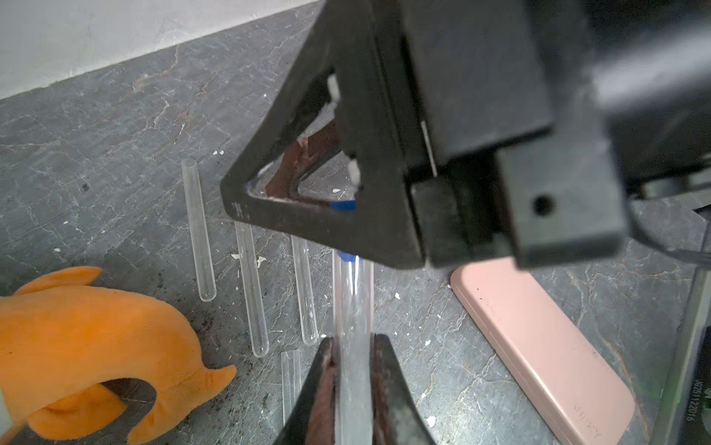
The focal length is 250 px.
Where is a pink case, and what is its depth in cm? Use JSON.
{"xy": [576, 391], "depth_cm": 20.7}
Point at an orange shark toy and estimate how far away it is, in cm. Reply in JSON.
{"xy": [82, 336], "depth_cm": 16.1}
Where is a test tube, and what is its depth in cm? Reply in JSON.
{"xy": [191, 178], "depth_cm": 28.2}
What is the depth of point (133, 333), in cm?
17.5
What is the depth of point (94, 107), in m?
0.31
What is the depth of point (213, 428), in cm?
19.2
